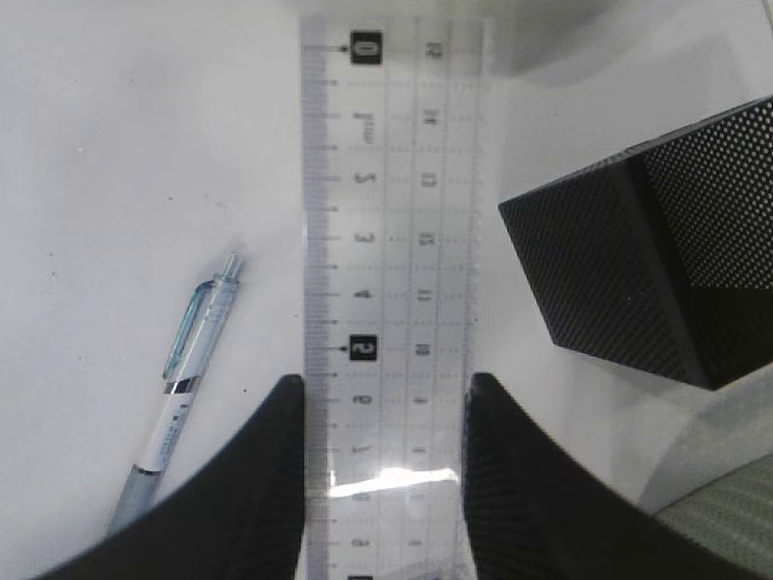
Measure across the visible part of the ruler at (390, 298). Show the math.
Physical span ≈ 3.2 cm
Endpoints: (304, 298), (472, 298)
Span in the image = 472 - 304 = 168 px
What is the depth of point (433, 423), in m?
0.115
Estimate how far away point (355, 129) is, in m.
0.103
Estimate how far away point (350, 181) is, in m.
0.104
